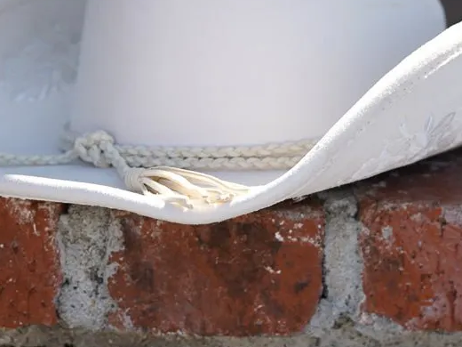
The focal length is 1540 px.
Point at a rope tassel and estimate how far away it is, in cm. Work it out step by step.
Pixel: (183, 187)
Edge pixels: (124, 178), (247, 190)
Apparent span = sqrt((247 - 124)^2 + (190 - 178)^2) = 124 px
Actual span: about 5.2 cm
Depth = focal length * actual span / apparent span = 1540 * 5.2 / 124 = 64.6 cm
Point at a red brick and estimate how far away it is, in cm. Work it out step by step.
Pixel: (221, 274)
Edge pixels: (107, 286), (321, 264)
Apparent span = sqrt((321 - 107)^2 + (286 - 264)^2) = 215 px
Actual span: about 9.2 cm
Depth = focal length * actual span / apparent span = 1540 * 9.2 / 215 = 65.9 cm
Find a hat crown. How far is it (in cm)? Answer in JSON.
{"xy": [247, 15], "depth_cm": 68.1}
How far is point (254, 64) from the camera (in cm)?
67.9
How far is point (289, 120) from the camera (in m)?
0.684
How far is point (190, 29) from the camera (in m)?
0.684
